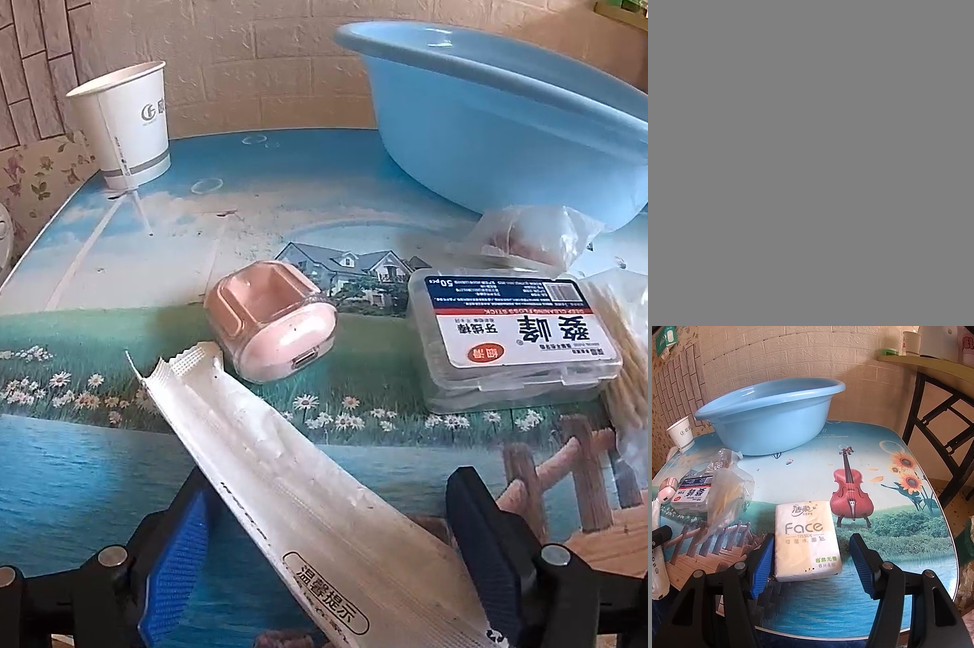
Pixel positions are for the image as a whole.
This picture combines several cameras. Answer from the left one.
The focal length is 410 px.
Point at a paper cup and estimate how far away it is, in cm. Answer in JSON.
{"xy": [130, 123], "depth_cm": 21.2}
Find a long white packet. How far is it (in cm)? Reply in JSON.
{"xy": [309, 503], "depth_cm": 11.5}
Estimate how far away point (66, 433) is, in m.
0.14
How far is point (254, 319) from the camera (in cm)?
13.2
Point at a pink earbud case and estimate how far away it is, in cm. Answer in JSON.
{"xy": [269, 330], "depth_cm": 13.0}
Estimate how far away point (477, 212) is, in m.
0.21
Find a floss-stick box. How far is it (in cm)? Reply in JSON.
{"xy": [509, 343], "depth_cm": 12.9}
